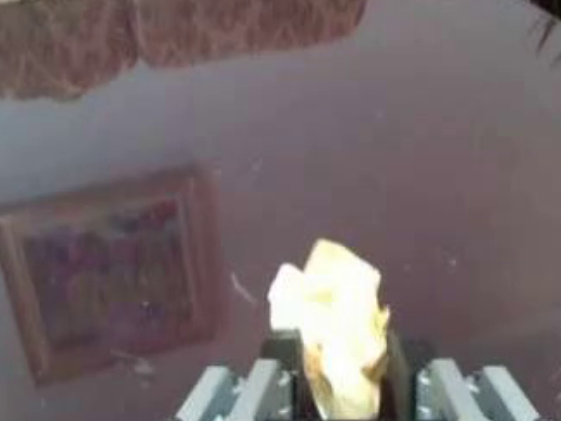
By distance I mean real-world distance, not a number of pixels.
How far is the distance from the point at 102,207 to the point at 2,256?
0.199ft

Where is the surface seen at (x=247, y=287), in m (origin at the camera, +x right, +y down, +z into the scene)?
(-0.017, 0.030, 0.301)

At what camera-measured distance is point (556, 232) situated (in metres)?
0.307

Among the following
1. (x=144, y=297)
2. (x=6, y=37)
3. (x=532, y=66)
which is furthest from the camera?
(x=6, y=37)

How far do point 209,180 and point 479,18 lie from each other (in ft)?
1.086

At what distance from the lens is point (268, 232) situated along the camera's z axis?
0.333 metres

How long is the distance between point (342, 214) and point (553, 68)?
9.51 inches

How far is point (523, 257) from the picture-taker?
0.296 m

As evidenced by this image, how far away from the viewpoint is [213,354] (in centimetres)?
26.7

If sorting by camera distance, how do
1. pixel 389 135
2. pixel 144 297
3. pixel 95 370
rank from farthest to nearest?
pixel 389 135, pixel 144 297, pixel 95 370

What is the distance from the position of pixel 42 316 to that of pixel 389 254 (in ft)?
0.607

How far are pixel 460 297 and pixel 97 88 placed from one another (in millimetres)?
363

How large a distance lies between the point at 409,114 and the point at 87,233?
237mm

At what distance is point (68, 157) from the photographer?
1.383 feet

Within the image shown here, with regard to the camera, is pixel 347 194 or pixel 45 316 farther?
pixel 347 194

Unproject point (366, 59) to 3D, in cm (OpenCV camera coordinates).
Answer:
(7.9, -10.4, 50.5)

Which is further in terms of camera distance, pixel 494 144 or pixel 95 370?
pixel 494 144

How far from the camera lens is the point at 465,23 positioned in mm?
548

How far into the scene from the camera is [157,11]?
65.8 cm

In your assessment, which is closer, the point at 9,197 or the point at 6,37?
the point at 9,197

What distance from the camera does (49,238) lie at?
350 millimetres

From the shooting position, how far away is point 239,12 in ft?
2.087

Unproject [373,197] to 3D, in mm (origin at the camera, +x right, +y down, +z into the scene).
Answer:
(58, -7, 348)
